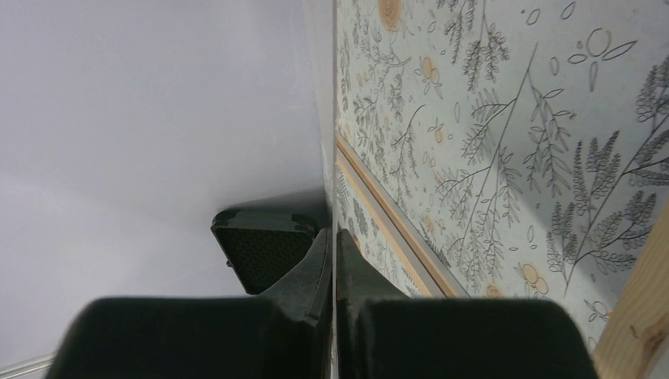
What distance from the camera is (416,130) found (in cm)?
25.1

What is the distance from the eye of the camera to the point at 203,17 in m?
0.44

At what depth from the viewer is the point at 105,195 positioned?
1.962ft

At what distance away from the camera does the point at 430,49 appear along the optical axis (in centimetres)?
20.4

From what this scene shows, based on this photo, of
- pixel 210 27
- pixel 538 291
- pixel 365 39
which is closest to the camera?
pixel 538 291

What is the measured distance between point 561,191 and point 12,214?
2.483 ft

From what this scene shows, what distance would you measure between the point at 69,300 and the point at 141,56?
0.64 meters

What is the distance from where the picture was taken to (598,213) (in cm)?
12.3

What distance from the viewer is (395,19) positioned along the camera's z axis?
24.0cm

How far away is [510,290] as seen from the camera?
0.19 metres

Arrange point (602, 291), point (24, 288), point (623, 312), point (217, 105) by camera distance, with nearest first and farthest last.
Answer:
point (623, 312) < point (602, 291) < point (217, 105) < point (24, 288)

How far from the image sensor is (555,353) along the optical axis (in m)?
0.03

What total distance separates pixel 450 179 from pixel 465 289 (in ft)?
0.25

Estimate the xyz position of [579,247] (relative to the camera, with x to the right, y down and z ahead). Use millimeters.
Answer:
(96, 23, 135)

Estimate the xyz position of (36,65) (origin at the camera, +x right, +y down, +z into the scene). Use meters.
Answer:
(-0.360, -0.150, 0.424)

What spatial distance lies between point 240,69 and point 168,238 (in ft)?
1.36

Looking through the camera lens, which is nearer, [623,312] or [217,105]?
[623,312]

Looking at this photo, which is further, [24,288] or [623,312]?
[24,288]

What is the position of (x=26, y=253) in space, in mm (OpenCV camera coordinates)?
(-570, 119, 645)

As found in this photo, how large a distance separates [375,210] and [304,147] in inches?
11.62

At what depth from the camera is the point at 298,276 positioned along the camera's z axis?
0.09 m

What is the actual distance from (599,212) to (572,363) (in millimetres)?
120

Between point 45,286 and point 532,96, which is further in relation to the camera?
point 45,286
